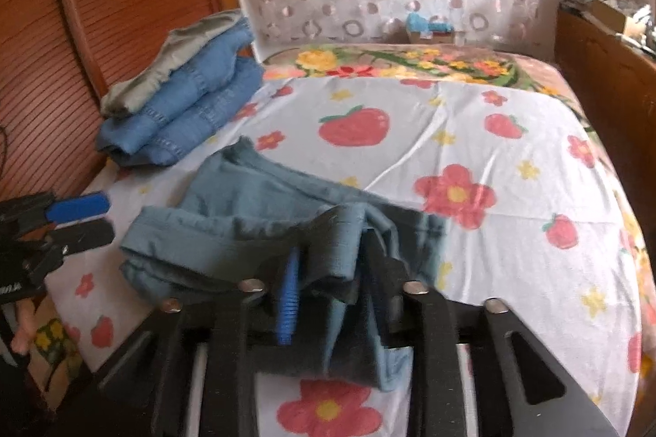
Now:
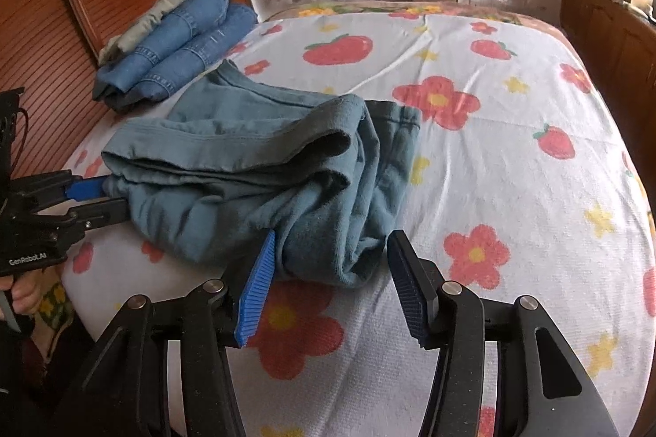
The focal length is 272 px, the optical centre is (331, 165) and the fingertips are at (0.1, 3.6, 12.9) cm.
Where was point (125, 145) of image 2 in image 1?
[144, 241]
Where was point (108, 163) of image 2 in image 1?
[127, 256]
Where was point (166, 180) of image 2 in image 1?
[194, 284]
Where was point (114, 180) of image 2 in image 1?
[135, 271]
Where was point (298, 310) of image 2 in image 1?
[341, 403]
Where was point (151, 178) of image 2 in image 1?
[178, 279]
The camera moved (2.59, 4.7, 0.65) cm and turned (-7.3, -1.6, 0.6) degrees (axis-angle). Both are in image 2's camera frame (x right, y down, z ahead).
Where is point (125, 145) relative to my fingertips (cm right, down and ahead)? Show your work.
In image 1: (144, 241)
Lens distortion: too large to triangulate
Depth by eye: about 15.6 cm
Right of the camera: about -15.1 cm
Down from the camera: about -1.5 cm
From the fingertips = (right, down, depth) - fingertips = (-15.1, -1.5, 15.6) - (0.1, 3.6, 12.9) = (-15.2, -5.1, 2.7) cm
Would the fingertips close on that exact spot? no
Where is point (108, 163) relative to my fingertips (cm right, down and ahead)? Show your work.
In image 1: (127, 256)
Lens distortion: too large to triangulate
Depth by eye: about 15.2 cm
Right of the camera: about -16.7 cm
Down from the camera: about -0.1 cm
From the fingertips = (right, down, depth) - fingertips = (-16.7, -0.1, 15.2) - (0.1, 3.6, 12.9) = (-16.8, -3.7, 2.3) cm
Would the fingertips close on that exact spot? no
